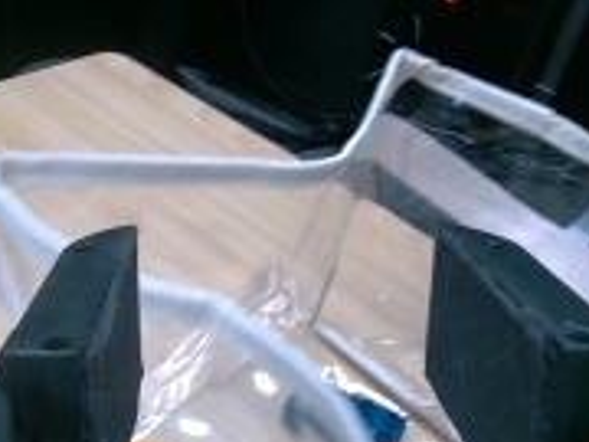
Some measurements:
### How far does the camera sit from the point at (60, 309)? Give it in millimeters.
About 76 millimeters.

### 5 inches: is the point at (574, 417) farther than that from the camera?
No.

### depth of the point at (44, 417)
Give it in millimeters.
Estimated at 68 millimeters.

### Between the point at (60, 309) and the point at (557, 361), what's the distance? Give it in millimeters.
Close to 52 millimeters.

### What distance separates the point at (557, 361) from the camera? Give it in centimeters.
About 7.3 centimeters.

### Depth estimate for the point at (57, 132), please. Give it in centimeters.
Maybe 60.5 centimeters.

